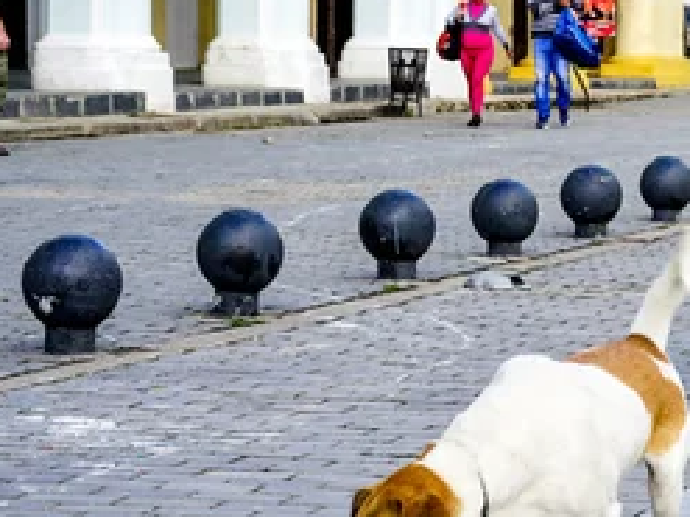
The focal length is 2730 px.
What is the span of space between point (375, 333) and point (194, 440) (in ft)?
8.94

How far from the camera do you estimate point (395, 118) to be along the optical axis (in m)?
33.1

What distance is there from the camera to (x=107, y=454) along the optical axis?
8.06m

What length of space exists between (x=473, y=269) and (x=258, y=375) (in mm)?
3990

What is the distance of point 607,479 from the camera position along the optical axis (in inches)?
199

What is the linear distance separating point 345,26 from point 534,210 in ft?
106

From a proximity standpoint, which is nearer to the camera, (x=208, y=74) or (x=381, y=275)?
(x=381, y=275)

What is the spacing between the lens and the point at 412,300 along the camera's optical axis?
12245 millimetres

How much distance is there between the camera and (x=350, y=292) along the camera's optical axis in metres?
12.6

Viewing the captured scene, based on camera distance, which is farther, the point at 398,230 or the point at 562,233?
the point at 562,233

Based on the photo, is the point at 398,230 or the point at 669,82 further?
the point at 669,82

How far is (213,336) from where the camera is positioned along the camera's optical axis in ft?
35.6

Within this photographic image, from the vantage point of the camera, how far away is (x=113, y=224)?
16103mm

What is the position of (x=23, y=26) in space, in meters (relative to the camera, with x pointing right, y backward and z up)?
(-4.29, -36.80, 3.10)

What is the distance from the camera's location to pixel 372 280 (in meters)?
13.1

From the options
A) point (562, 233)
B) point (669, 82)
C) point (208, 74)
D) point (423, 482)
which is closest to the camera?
point (423, 482)

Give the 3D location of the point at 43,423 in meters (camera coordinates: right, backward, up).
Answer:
(-0.94, -8.62, -0.52)

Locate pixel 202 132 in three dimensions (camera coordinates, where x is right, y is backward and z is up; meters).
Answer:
(-1.47, -28.31, 1.30)

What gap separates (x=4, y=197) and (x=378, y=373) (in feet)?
27.9

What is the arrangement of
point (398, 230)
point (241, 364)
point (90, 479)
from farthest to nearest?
point (398, 230) > point (241, 364) > point (90, 479)

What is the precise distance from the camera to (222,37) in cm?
3335

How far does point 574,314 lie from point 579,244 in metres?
3.46

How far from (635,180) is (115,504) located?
14230 mm
